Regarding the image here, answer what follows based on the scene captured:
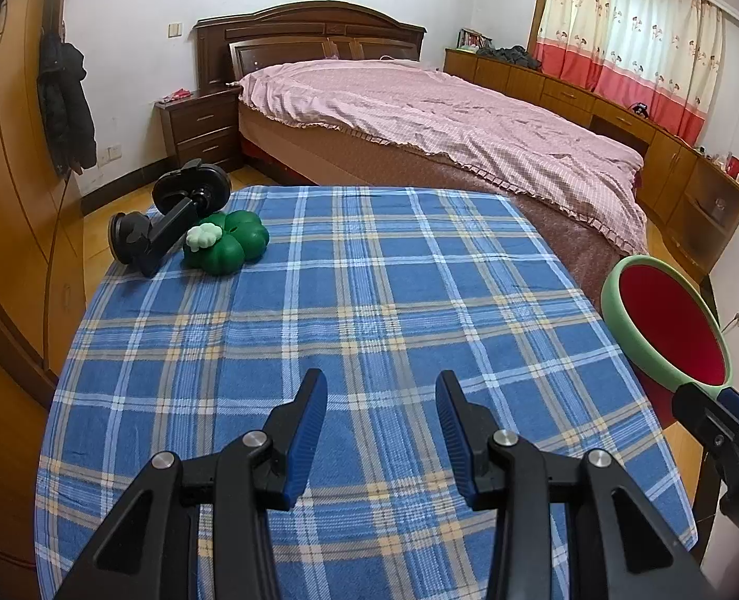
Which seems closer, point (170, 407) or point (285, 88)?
point (170, 407)

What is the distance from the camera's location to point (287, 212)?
390mm

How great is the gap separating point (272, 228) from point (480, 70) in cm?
338.7

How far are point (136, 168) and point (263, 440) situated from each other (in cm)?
219.6

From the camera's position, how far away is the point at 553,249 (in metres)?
0.714

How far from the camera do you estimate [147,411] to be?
19.5 cm

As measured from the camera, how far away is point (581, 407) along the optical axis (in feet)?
0.715

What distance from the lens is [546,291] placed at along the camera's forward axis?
318 mm

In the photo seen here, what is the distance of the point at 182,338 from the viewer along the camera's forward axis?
24.6 centimetres

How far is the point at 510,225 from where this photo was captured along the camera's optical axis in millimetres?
407

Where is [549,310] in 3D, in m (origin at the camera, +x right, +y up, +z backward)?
(0.187, -0.011, -0.299)

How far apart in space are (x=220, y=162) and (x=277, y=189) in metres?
1.531

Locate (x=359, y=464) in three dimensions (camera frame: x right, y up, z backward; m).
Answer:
(-0.008, -0.107, -0.190)

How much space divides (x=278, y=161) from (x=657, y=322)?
161.9cm

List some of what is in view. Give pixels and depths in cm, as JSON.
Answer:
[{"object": "black suction-cup holder", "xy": [168, 218], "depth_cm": 29.6}, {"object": "pink cover", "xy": [442, 122], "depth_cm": 94.2}, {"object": "blue plaid tablecloth", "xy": [389, 290], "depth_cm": 30.5}]

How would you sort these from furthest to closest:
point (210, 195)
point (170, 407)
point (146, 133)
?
point (146, 133) > point (210, 195) > point (170, 407)

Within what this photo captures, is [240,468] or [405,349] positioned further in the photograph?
[405,349]

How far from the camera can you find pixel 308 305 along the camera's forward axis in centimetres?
28.3
